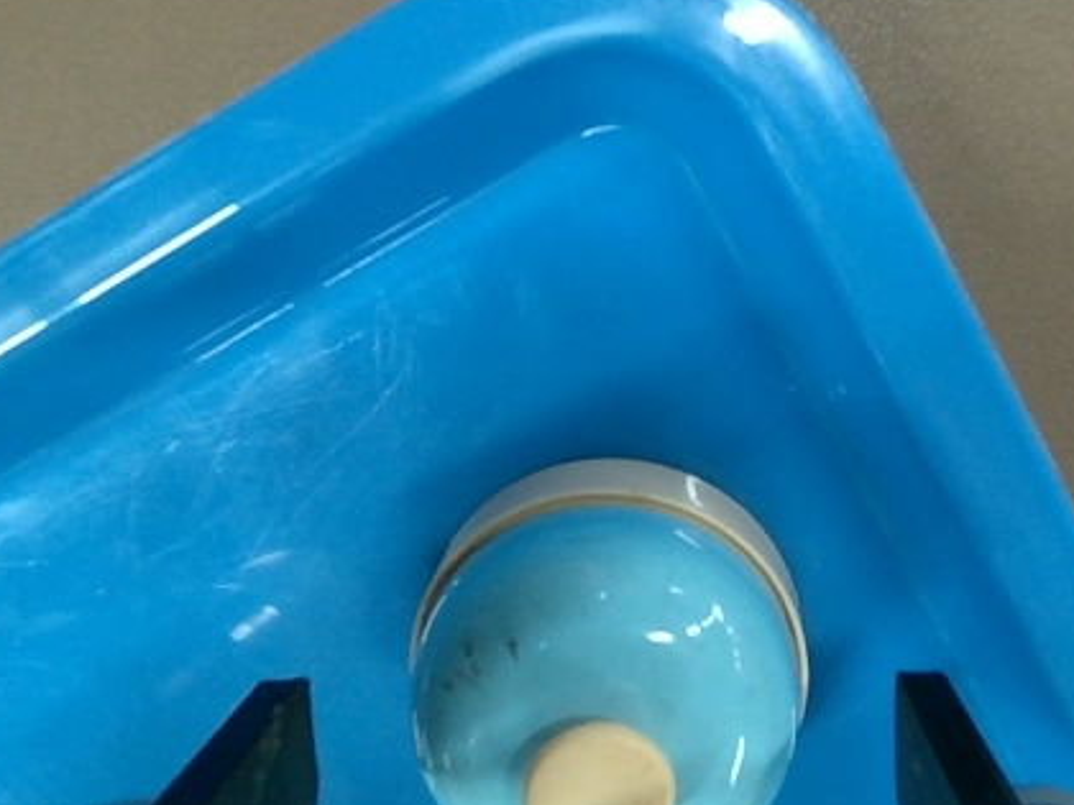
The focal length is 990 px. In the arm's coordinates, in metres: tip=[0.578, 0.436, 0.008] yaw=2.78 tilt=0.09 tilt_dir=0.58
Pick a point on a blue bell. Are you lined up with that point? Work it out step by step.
Blue bell: at (609, 714)
Spot straight below the gripper: (603, 693)
Gap right in the picture ≈ 0.005 m
Gap up in the picture ≈ 0.016 m, after correcting for the viewing angle (in raw pixels, the point is below the landing spot)
Picture right, in the arm's axes = (cos(yaw), sin(yaw)) = (cos(2.78), sin(2.78)) = (-0.935, 0.354)
Picture up, in the arm's axes = (-sin(yaw), cos(yaw)) = (-0.354, -0.935)
Move = gap right × picture right + gap up × picture up = 0.005 × (-0.935, 0.354) + 0.016 × (-0.354, -0.935) = (-0.010, -0.013) m
Target = tip + move = (0.578, 0.436) + (-0.010, -0.013) = (0.568, 0.423) m
Length of the move = √((-0.010)² + (-0.013)²) = 0.016 m
Lined up (within 0.02 m)? 0.016 < 0.02, so yes
